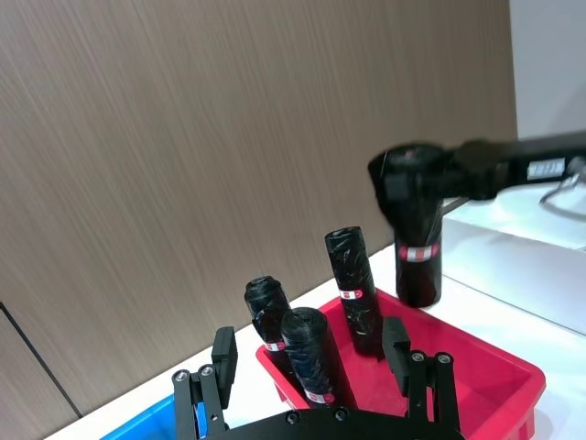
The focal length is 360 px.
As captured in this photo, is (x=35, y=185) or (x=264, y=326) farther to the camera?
(x=35, y=185)

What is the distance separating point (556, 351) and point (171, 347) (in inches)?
19.92

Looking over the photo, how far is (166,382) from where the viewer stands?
1.748ft

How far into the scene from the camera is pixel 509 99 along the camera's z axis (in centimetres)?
78.4

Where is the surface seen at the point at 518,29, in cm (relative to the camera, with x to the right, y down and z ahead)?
(45.4, -37.4, 72.2)

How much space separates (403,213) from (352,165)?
1.133ft

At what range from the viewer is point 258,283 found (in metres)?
0.388

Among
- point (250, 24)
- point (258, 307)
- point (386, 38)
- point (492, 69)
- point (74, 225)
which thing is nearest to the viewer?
point (258, 307)

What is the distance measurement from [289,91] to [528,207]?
0.432m

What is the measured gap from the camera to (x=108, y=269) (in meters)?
0.494

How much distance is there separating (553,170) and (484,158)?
0.155ft

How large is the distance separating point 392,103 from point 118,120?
45.5cm

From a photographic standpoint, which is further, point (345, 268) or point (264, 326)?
point (345, 268)

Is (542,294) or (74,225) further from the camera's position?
(74,225)

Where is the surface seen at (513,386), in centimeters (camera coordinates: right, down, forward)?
(19.7, 15.4, 32.0)

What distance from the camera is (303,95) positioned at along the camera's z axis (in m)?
0.576

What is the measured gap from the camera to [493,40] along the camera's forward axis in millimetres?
727

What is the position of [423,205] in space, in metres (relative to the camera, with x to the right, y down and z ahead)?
(0.108, -0.008, 0.300)

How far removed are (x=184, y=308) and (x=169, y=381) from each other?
10.8 centimetres

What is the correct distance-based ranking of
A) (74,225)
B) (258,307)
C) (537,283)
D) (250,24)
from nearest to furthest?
1. (258,307)
2. (537,283)
3. (74,225)
4. (250,24)

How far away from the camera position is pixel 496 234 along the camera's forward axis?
432 millimetres

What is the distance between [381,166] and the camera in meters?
0.308

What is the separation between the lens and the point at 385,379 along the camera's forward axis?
1.377 ft
